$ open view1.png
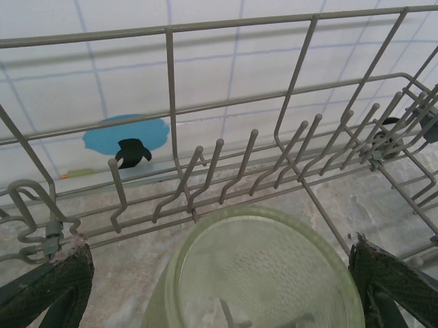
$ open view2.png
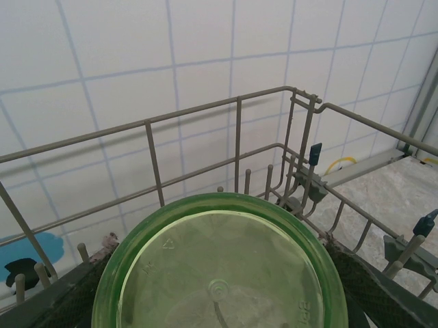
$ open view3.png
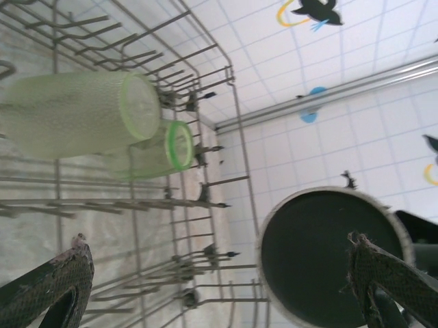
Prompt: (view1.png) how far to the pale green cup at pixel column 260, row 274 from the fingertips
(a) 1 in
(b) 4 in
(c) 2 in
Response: (a) 1 in

